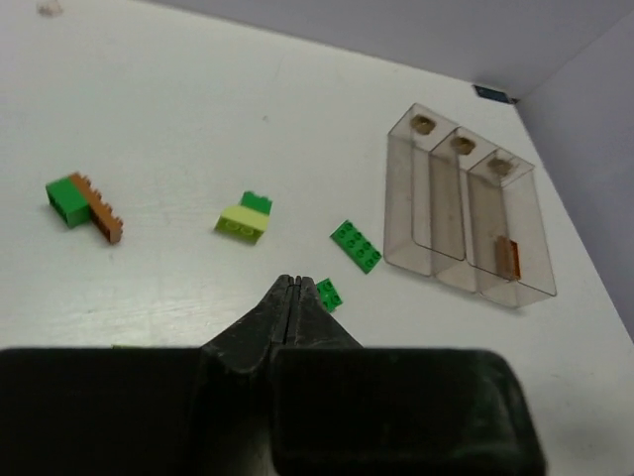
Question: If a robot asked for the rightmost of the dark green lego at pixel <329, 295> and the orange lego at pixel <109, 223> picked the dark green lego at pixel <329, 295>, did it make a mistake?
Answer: No.

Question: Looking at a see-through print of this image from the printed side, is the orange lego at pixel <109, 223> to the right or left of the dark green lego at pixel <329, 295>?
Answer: Left.

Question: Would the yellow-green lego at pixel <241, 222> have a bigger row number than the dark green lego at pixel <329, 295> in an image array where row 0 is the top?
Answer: No.

